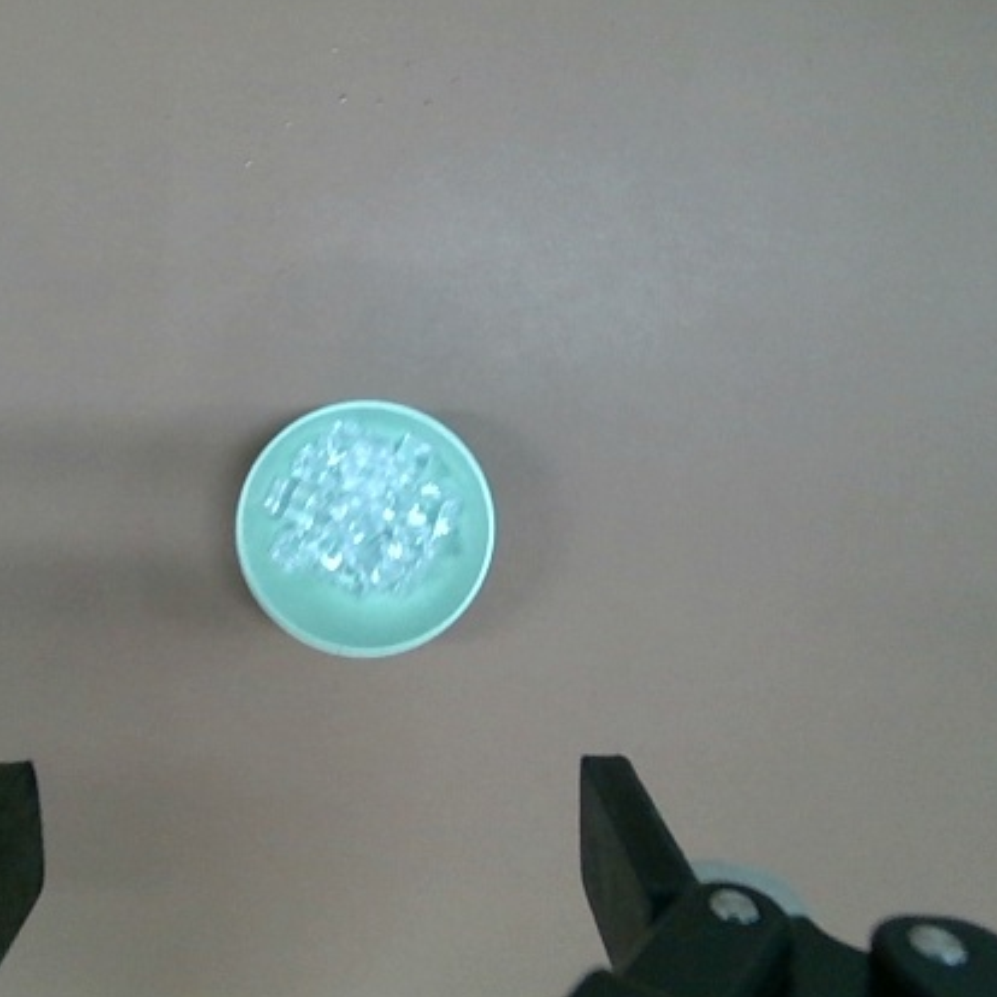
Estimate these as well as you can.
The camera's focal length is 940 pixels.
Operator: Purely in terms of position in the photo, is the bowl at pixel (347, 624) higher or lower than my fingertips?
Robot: higher
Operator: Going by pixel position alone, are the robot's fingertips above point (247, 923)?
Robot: yes
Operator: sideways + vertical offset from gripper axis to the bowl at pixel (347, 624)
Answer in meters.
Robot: 0.001 right / 0.083 down
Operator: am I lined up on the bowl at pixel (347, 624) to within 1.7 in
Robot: no
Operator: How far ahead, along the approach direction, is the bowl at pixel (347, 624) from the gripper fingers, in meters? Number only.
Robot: 0.341
